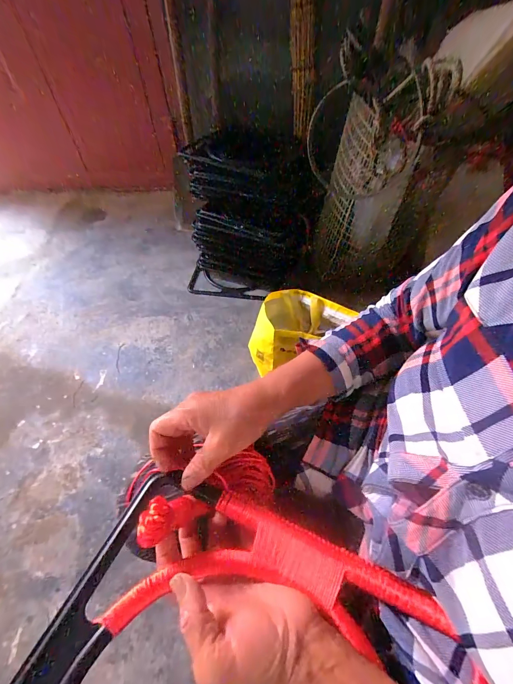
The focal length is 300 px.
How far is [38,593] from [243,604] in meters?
0.608

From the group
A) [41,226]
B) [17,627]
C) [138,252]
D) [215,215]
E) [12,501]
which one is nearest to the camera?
[17,627]

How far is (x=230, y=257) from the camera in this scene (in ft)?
3.302

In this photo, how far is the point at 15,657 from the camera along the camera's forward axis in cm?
52.4

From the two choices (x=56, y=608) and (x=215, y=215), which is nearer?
(x=56, y=608)

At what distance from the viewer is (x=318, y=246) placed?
923 mm

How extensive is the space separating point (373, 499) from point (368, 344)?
6.39 inches

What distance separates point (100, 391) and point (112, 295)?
41.7 cm

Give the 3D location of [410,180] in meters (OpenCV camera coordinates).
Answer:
(0.358, -0.375, 0.693)

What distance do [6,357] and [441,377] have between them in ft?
3.864

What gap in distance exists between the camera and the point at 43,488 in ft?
2.286

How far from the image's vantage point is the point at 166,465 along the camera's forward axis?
1.004ft

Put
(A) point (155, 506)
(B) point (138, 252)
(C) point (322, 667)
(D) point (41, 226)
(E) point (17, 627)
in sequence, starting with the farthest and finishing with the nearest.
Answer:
(D) point (41, 226) > (B) point (138, 252) > (E) point (17, 627) > (A) point (155, 506) > (C) point (322, 667)

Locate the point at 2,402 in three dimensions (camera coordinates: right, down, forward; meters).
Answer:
(-0.750, 0.178, 0.882)

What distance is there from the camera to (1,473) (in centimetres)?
71.7

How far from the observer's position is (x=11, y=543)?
2.069 feet

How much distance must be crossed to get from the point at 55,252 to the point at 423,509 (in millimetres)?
1578

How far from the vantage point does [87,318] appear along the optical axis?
1023 millimetres

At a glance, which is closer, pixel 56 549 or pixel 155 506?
pixel 155 506

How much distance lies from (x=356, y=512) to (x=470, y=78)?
0.756 meters

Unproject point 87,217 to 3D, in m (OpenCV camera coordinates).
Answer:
(-0.719, -0.530, 1.268)

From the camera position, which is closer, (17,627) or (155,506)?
(155,506)

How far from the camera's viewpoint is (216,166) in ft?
2.770
